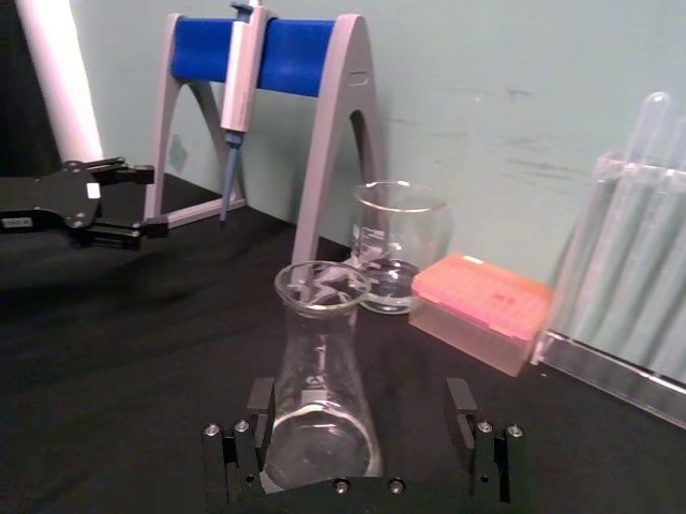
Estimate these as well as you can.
Please tell me the depth of the point at (394, 359) as seen from the camera. (Unit: cm) Return JSON.
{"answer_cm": 37.4}
From the viewpoint of this shot, is the point at (378, 265) under 20 centimetres away? Return JSON.
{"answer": false}
Estimate the real-world distance between the point at (528, 66) and the point at (378, 265). (Unit: cm) Return JSON.
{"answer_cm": 21.9}
From the camera, how far is the point at (528, 66) (cm)? Return JSON.
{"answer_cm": 36.1}
